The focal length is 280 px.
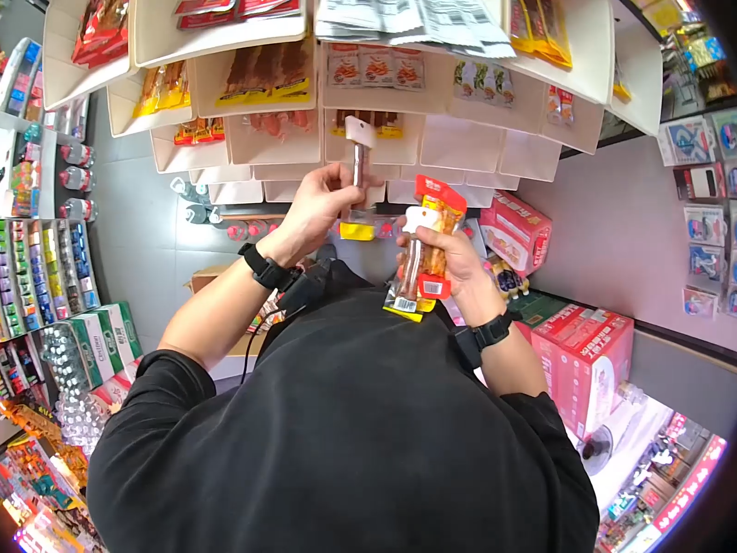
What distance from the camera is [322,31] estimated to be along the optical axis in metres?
0.195

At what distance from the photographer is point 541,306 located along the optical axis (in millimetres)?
1091

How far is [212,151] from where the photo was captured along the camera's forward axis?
0.583 meters

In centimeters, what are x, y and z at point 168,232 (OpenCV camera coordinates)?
(-106.5, -21.8, 122.4)

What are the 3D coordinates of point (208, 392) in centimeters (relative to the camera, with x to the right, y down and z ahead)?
(-17.4, 13.4, 25.9)

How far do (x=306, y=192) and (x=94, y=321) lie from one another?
1486 millimetres

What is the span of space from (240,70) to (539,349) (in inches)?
50.62

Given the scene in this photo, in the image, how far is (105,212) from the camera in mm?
1151

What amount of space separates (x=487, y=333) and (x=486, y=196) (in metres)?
0.769

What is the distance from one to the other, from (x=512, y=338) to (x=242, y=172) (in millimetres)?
808

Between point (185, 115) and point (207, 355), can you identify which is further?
point (185, 115)

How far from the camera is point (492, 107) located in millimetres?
481

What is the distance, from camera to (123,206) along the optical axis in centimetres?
117.1

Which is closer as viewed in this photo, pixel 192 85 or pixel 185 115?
pixel 192 85

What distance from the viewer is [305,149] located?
2.068 feet

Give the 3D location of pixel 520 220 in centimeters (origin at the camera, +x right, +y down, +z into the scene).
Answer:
(60.8, -20.4, 99.2)

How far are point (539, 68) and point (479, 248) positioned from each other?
41.03 inches

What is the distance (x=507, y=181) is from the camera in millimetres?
803

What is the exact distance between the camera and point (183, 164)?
0.556 m

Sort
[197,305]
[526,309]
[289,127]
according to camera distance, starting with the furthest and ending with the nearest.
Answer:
1. [526,309]
2. [289,127]
3. [197,305]

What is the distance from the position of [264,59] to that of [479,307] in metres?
0.599

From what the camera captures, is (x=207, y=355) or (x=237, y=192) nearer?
(x=207, y=355)

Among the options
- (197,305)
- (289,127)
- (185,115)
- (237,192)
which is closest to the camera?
(197,305)
